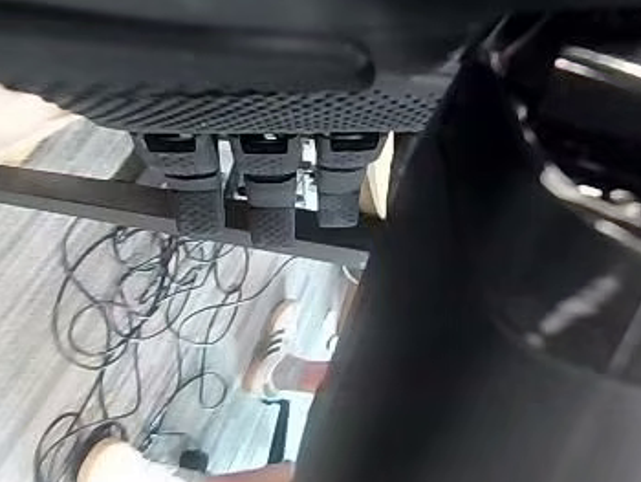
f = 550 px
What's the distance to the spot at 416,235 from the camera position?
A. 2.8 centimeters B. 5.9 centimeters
B

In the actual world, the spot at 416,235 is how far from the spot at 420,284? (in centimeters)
0.5 centimeters

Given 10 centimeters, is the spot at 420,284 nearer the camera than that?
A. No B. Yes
B

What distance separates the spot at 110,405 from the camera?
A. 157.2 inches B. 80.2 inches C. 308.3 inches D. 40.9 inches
D

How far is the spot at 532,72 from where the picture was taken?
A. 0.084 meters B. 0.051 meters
B

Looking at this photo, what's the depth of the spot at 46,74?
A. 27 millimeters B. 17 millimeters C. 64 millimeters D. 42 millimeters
C

